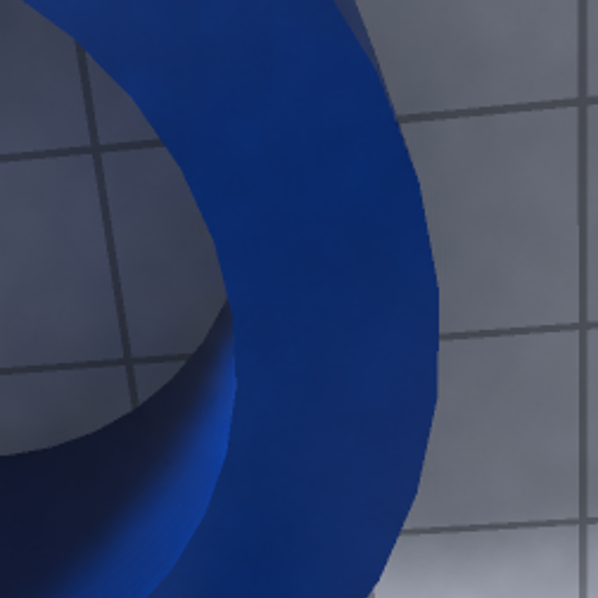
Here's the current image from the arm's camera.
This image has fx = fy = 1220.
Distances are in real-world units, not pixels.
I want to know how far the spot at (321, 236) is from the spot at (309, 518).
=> 1.0 inches
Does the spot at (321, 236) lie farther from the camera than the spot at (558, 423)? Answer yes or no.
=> no
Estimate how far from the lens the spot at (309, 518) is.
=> 4.3 inches
